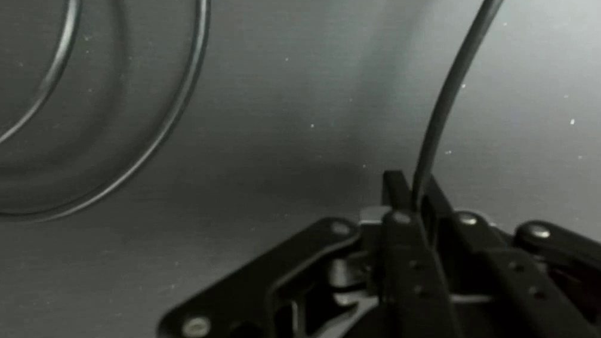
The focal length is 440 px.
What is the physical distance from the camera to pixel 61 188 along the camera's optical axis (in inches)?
8.22

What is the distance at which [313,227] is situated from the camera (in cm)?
12.2

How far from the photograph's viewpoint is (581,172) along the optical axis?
0.185m

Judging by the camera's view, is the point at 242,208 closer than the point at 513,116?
No

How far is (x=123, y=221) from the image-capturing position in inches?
8.32

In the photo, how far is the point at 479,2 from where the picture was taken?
17.2 cm

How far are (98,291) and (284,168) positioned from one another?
11.1 cm

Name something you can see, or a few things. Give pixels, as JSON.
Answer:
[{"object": "charger cable", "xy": [456, 73]}]

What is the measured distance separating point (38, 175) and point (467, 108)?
0.194 metres

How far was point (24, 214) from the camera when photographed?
0.214m

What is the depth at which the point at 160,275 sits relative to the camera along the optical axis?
0.218 metres

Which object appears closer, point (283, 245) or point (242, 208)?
point (283, 245)

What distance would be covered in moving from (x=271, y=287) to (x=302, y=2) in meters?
0.125

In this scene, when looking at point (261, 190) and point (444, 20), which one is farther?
point (261, 190)

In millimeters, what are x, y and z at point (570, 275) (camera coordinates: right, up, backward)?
(69, -27, -108)

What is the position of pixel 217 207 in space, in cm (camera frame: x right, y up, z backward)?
(-3.8, -1.8, -20.6)

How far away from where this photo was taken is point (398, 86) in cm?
18.4

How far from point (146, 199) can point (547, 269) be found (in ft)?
0.545
